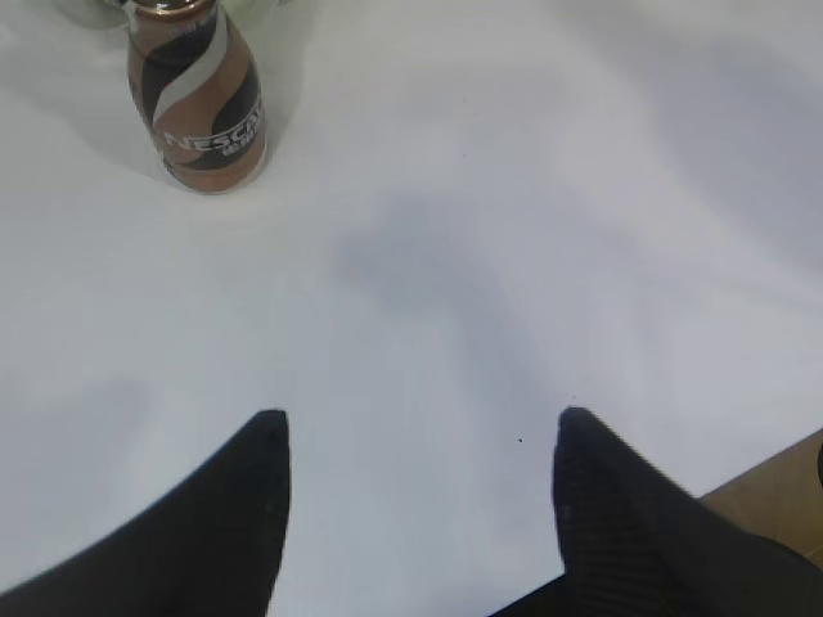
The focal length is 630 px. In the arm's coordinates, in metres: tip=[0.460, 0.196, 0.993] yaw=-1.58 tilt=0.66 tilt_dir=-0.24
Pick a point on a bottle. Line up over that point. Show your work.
Bottle: at (193, 71)
Going straight down, the gripper lands at: (344, 460)
Error right in the picture: about -0.073 m
Error up in the picture: about 0.151 m
Picture right, in the arm's axes = (cos(yaw), sin(yaw)) = (cos(-1.58), sin(-1.58)) = (-0.009, -1.000)
Picture up, in the arm's axes = (-sin(yaw), cos(yaw)) = (1.000, -0.009)
Move = error right * picture right + error up * picture up = -0.073 * (-0.009, -1.000) + 0.151 * (1.000, -0.009) = (0.152, 0.072) m
New position = tip + move = (0.460, 0.196) + (0.152, 0.072) = (0.612, 0.268) m
Distance to move = sqrt(0.152^2 + 0.072^2) = 0.168 m
Lined up before the move (within 0.02 m)? 0.168 >= 0.02, so no
